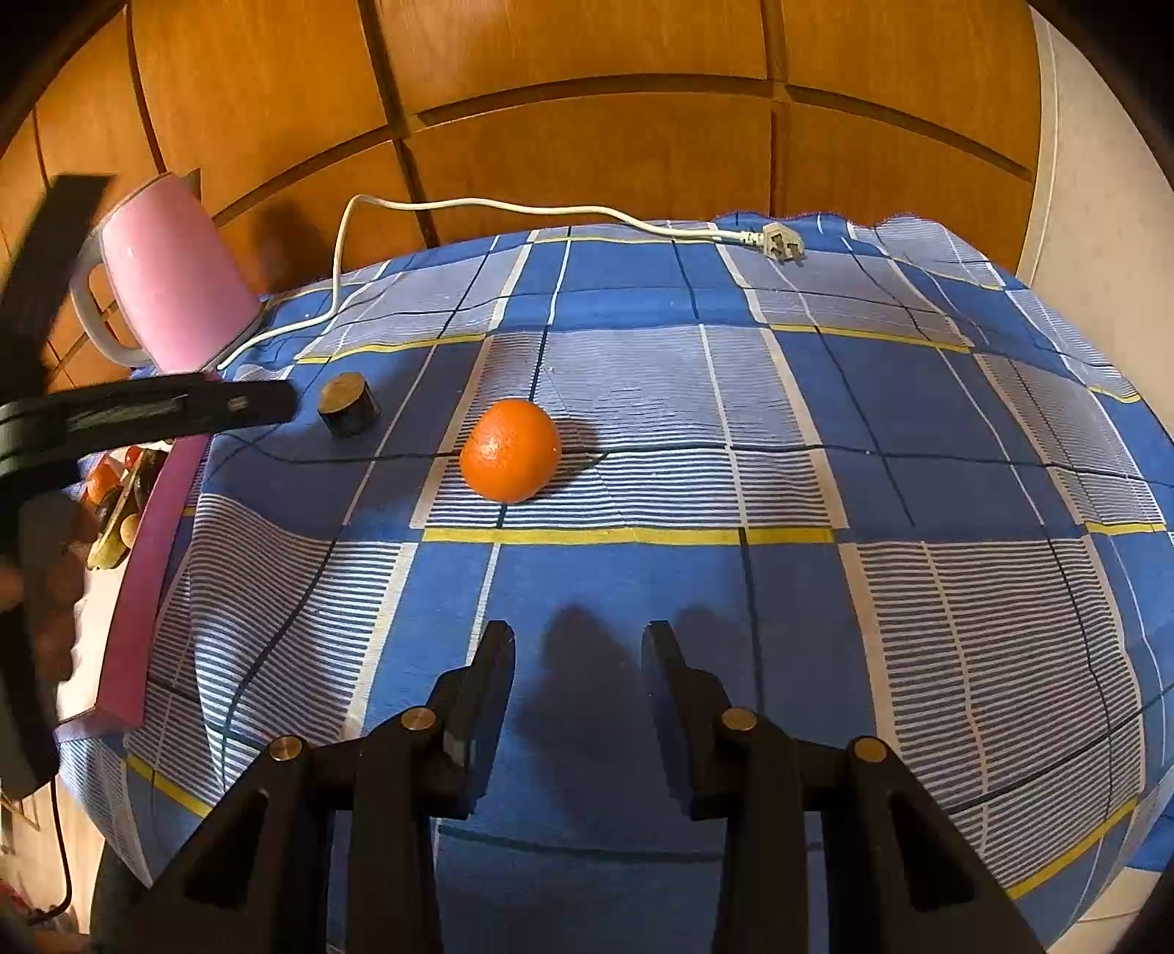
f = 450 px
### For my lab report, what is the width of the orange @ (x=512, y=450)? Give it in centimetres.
3.6cm

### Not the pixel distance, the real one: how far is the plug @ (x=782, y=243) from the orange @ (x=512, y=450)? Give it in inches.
12.2in

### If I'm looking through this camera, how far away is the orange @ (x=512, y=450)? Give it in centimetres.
16.1cm

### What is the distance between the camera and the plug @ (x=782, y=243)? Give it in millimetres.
298mm

